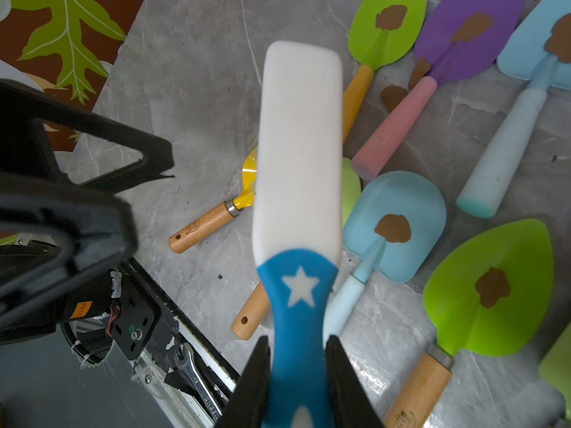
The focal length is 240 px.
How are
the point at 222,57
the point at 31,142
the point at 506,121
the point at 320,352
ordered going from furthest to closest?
the point at 222,57
the point at 506,121
the point at 31,142
the point at 320,352

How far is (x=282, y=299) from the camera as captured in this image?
0.257ft

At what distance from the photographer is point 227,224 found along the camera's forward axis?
298mm

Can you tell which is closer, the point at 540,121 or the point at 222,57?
the point at 540,121

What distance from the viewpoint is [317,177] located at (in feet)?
0.301

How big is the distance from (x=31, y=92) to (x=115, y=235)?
0.112 meters

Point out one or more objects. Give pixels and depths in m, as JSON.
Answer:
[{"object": "brush", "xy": [298, 148], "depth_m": 0.093}]

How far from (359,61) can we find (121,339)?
43.6cm

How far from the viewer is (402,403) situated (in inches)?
6.95

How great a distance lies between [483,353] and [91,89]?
0.699 meters

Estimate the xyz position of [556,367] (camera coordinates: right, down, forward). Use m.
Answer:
(0.183, 0.097, 0.156)

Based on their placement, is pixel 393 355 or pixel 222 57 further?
pixel 222 57

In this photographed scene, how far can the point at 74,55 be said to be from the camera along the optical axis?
1.470 ft

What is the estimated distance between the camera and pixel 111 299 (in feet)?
1.104

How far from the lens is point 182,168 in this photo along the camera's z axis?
34.3 cm

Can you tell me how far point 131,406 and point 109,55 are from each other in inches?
22.34

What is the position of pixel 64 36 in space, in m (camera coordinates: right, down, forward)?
(-0.381, -0.285, 0.429)

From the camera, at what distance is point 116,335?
33.5 cm
